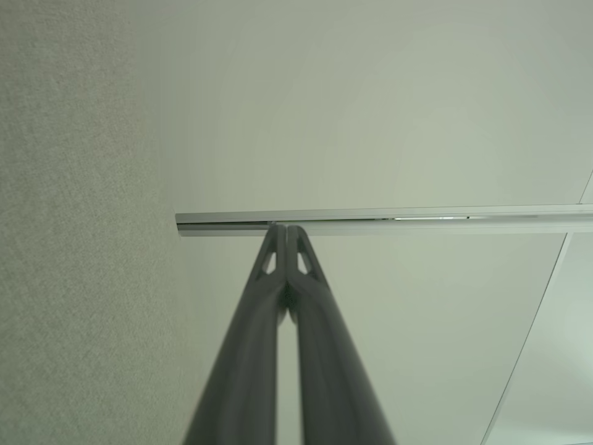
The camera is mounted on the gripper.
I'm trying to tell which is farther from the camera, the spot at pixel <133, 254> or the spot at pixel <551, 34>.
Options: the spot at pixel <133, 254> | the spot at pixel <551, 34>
the spot at pixel <551, 34>
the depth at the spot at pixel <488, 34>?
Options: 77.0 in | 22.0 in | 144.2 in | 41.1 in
22.0 in
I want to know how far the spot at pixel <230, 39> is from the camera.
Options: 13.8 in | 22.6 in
22.6 in
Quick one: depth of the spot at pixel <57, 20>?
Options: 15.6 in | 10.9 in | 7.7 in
7.7 in
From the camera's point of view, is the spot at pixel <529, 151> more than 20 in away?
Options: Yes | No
Yes
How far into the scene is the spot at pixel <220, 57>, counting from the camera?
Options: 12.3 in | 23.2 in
23.2 in
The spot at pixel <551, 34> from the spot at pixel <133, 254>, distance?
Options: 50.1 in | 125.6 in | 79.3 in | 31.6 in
31.6 in
